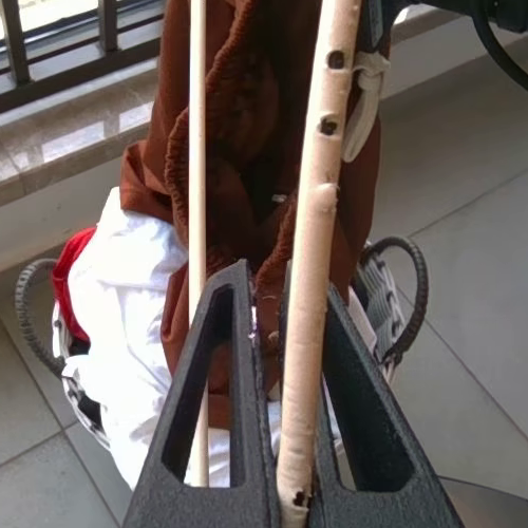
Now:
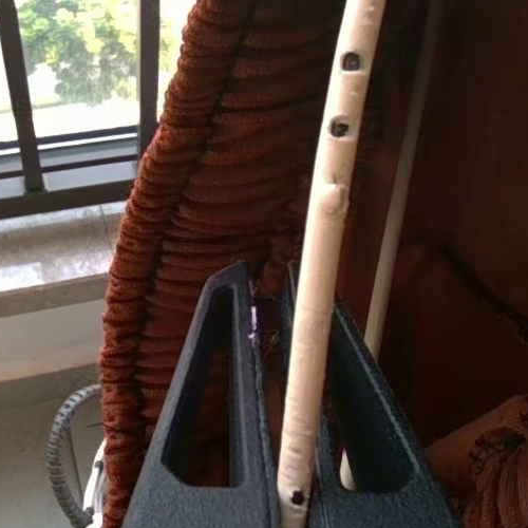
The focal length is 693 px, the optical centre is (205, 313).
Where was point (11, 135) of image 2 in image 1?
out of view
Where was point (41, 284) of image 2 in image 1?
out of view
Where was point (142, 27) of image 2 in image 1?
out of view
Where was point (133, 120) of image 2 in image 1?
out of view
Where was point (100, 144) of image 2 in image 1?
out of view
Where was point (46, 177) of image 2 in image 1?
out of view
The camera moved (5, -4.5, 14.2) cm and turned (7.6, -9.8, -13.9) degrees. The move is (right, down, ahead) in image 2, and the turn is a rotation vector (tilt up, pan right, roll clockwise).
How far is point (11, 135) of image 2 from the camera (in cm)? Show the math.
Match in image 1: out of view, so can't triangulate
Depth by eye ≈ 76.3 cm
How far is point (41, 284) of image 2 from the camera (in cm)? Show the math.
Match in image 1: out of view, so can't triangulate
Depth by eye ≈ 76.2 cm
